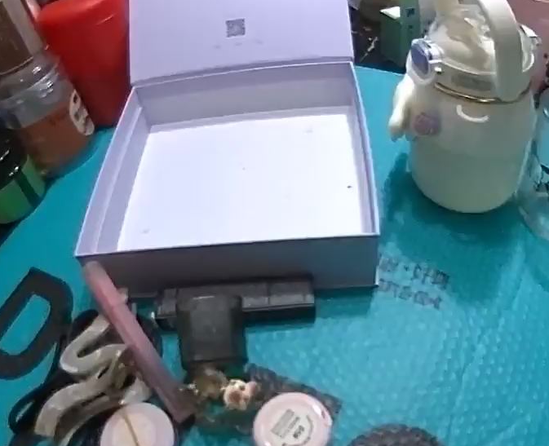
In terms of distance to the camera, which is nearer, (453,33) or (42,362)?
(453,33)

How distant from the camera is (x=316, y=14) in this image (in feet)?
1.532

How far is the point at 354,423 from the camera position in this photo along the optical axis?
30.0cm

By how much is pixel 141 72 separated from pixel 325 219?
0.809 ft

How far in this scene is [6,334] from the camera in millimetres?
382

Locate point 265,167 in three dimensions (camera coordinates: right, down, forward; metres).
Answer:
(-0.008, -0.051, 0.460)

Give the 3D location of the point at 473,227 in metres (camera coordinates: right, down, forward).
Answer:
(0.163, -0.001, 0.392)

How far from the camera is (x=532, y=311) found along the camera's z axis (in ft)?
1.100

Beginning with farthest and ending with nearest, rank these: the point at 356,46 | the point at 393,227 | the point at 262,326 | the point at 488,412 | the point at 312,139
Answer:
the point at 356,46 → the point at 312,139 → the point at 393,227 → the point at 262,326 → the point at 488,412

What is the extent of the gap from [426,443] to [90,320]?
25.8cm

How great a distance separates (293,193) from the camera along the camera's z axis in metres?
0.435

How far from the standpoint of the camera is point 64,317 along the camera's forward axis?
0.384 metres

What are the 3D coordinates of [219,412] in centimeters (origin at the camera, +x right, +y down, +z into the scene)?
(-3.5, 11.9, 30.1)

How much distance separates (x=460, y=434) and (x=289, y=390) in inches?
4.66

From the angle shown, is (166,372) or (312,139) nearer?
(166,372)

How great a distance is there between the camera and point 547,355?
311 mm

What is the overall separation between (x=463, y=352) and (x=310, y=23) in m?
0.334

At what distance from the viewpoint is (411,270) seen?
0.372 metres

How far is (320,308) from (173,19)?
330mm

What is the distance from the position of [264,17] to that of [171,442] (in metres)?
0.393

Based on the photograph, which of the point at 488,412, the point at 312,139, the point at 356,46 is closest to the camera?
the point at 488,412

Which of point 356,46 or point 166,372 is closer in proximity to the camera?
point 166,372

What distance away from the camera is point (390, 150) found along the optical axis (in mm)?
460
